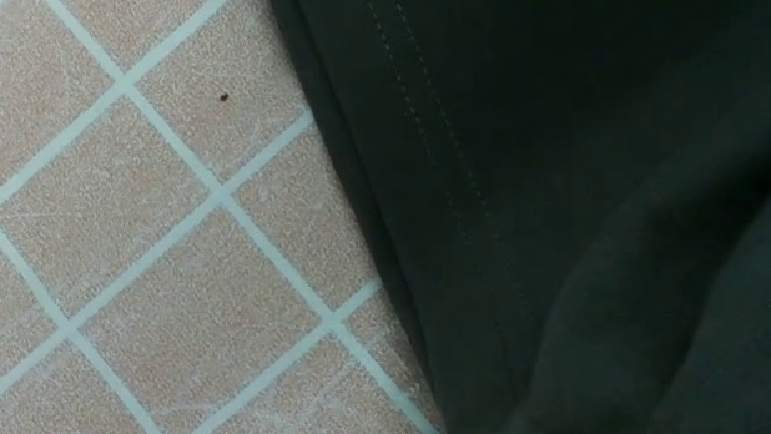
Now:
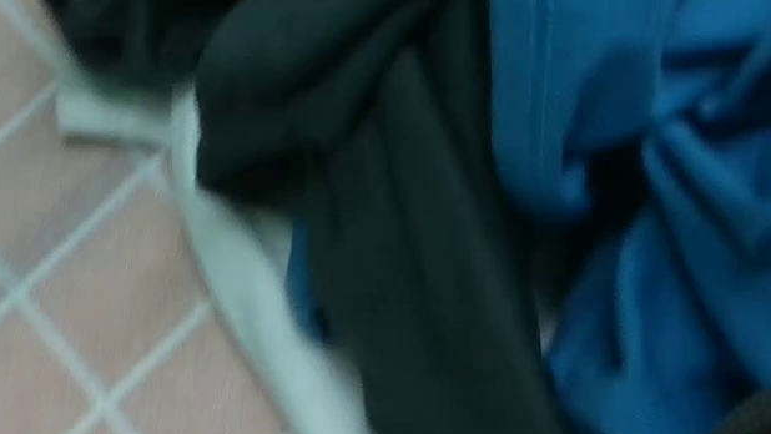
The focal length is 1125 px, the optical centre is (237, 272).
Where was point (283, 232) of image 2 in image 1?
out of view
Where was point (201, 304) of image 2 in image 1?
out of view
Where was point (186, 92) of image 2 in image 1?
out of view
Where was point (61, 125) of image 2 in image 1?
out of view
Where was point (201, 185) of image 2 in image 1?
out of view
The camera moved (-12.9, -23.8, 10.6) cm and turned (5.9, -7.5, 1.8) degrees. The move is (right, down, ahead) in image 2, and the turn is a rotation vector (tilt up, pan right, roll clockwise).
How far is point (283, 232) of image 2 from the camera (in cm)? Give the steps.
Match in image 1: out of view, so can't triangulate
Depth by eye ≈ 26.4 cm
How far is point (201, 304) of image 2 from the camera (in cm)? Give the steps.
Match in image 1: out of view, so can't triangulate
Depth by eye ≈ 27.7 cm
